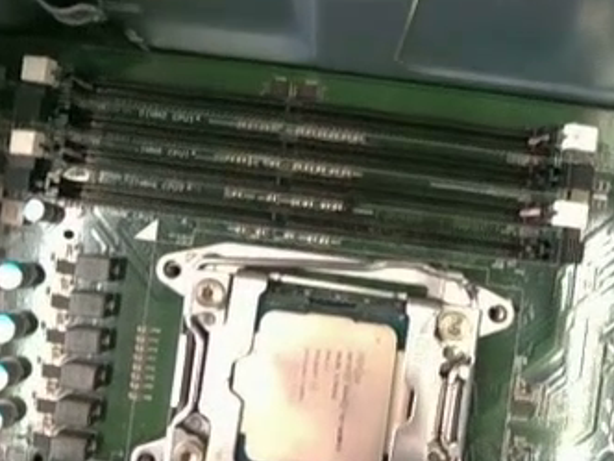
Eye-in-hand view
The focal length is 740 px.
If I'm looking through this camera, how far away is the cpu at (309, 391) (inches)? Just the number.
8.0
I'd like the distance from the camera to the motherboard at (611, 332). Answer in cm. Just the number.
21.0
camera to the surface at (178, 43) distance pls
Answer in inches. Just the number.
8.5
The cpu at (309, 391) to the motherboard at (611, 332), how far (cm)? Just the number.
8.9
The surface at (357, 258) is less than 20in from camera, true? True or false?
true
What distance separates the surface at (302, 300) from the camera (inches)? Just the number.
8.2
